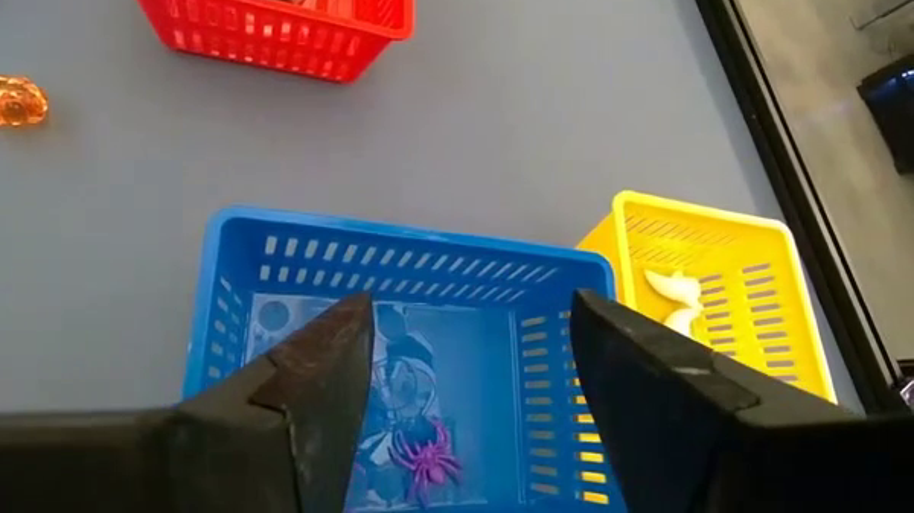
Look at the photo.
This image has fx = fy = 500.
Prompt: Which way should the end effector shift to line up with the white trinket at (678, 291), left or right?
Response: right

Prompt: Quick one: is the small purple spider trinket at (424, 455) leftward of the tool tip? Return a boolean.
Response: True

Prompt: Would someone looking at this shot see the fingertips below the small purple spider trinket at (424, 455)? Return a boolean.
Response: False.

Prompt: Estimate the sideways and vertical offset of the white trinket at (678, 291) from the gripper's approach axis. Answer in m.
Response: Aligning the claw with the white trinket at (678, 291) in the tool frame takes 0.13 meters right and 0.07 meters down.

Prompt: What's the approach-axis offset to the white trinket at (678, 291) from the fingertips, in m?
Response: The white trinket at (678, 291): 0.15 meters.

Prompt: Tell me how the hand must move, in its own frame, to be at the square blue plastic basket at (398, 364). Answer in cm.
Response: In the end effector's own frame, reaching the square blue plastic basket at (398, 364) takes a move of 2 centimeters left, 7 centimeters down and 8 centimeters forward.

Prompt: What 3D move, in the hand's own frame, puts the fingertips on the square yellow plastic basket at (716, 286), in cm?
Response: It's 15 centimeters right, 7 centimeters down and 15 centimeters forward.

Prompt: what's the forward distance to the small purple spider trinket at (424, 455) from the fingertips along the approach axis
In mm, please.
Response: Something like 61 millimeters.

